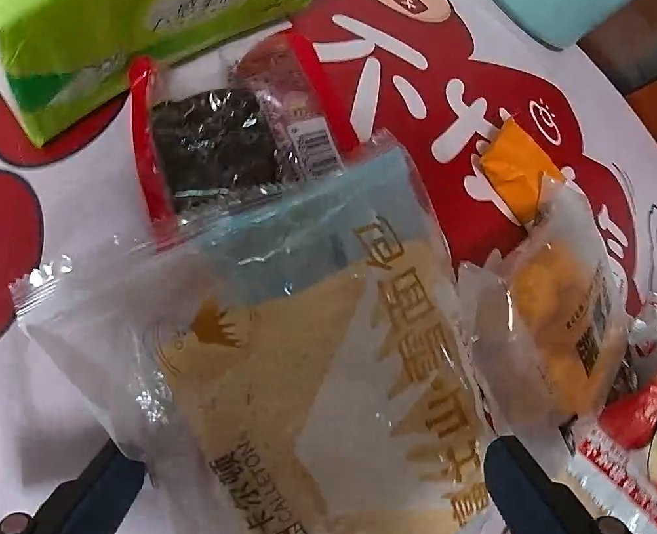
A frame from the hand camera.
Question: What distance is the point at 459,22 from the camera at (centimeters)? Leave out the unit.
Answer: 22.0

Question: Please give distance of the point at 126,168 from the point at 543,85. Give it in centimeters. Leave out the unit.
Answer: 27.8

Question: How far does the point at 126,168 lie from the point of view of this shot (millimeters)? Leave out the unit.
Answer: 117

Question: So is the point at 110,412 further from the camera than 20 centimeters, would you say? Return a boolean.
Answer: false

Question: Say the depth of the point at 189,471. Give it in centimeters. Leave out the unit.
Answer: 8.3

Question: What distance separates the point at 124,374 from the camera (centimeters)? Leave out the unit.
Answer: 8.5

